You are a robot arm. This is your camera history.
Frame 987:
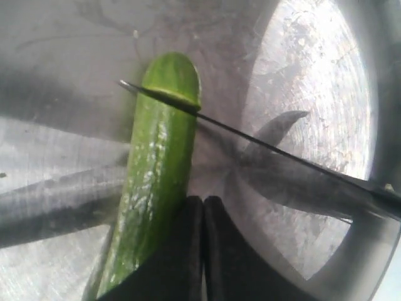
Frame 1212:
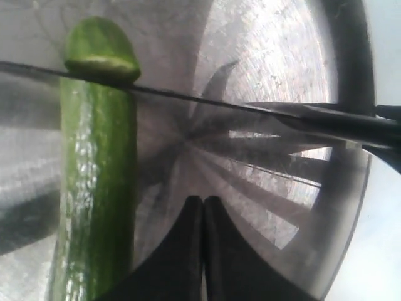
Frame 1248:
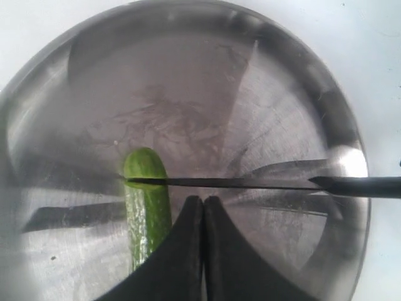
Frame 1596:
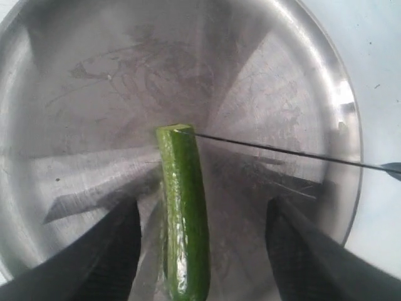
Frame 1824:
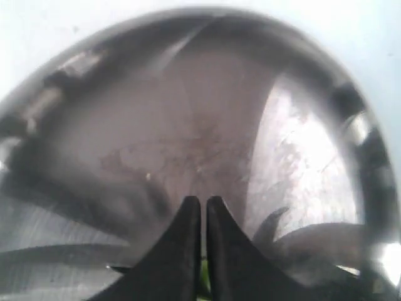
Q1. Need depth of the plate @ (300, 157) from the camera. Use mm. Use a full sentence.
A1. Along the camera's viewing axis, the plate @ (300, 157) is 188 mm out.

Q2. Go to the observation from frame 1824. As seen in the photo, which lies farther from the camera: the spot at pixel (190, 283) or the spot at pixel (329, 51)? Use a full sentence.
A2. Looking at the spot at pixel (190, 283) and the spot at pixel (329, 51), the one further back is the spot at pixel (329, 51).

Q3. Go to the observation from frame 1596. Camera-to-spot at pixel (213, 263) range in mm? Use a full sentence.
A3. The estimated depth of the spot at pixel (213, 263) from the camera is 206 mm.

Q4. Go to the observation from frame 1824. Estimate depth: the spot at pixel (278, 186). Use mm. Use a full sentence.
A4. The estimated depth of the spot at pixel (278, 186) from the camera is 178 mm.

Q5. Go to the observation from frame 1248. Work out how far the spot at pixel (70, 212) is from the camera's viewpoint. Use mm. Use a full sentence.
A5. The camera sees the spot at pixel (70, 212) at a depth of 172 mm.

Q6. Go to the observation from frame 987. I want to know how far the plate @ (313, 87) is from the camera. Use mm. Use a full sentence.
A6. The depth of the plate @ (313, 87) is 162 mm.

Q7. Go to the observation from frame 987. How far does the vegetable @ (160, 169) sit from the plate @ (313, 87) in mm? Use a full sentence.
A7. The vegetable @ (160, 169) lies at a distance from the plate @ (313, 87) of about 99 mm.

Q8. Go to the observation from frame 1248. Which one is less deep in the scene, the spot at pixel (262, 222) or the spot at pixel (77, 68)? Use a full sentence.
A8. In the comparison between the spot at pixel (262, 222) and the spot at pixel (77, 68), the closer to the camera is the spot at pixel (77, 68).

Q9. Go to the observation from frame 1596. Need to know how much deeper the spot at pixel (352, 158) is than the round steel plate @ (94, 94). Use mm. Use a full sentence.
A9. Along the optical axis, the spot at pixel (352, 158) is offset behind the round steel plate @ (94, 94) by 61 mm.

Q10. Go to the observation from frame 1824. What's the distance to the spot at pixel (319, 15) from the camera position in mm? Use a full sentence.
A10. As far as I can tell, the spot at pixel (319, 15) is 208 mm from the camera.

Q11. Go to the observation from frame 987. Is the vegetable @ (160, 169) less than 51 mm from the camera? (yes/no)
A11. No.

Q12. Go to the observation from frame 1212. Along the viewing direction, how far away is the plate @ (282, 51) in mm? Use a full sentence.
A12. The range from the camera to the plate @ (282, 51) is 166 mm.

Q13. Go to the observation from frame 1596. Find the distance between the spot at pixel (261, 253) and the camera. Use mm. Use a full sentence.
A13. The distance from the camera to the spot at pixel (261, 253) is 220 mm.

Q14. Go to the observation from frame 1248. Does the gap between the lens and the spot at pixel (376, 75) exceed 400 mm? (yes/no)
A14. No.

